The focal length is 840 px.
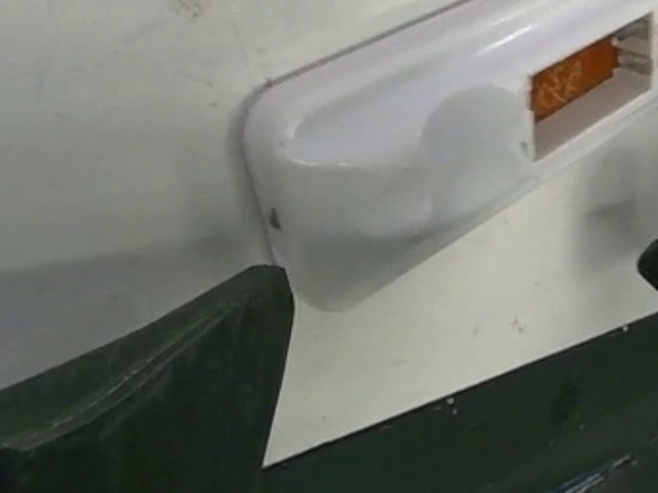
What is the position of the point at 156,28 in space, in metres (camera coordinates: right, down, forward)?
(-0.028, -0.037, 0.147)

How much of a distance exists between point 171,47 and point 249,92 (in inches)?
0.70

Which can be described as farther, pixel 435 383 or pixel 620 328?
pixel 620 328

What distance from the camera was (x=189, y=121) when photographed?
15.7 centimetres

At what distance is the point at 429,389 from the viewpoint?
23.1 centimetres

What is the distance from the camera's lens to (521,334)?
24.8cm

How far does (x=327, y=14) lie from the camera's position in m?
0.165

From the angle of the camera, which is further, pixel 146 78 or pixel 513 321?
pixel 513 321

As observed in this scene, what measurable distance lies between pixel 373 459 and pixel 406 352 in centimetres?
3.1

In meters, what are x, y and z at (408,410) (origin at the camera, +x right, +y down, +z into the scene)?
(0.022, 0.044, 0.230)

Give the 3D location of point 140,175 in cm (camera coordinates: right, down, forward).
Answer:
(-3.2, -1.3, 15.7)

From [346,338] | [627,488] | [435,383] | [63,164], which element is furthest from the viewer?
[627,488]

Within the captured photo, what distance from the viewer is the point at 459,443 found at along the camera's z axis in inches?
9.87

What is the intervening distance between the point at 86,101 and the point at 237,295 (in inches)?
1.72

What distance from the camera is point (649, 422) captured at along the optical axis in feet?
1.071

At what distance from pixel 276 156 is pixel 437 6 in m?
0.055

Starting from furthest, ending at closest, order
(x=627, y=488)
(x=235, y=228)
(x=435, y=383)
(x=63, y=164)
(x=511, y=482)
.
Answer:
1. (x=627, y=488)
2. (x=511, y=482)
3. (x=435, y=383)
4. (x=235, y=228)
5. (x=63, y=164)

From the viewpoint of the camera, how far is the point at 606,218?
0.831 feet

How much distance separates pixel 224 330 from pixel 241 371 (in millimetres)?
10

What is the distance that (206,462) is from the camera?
0.114 metres

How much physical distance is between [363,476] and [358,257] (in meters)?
0.081

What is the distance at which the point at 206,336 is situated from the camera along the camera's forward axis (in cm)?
11.2

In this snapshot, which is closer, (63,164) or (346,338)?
(63,164)
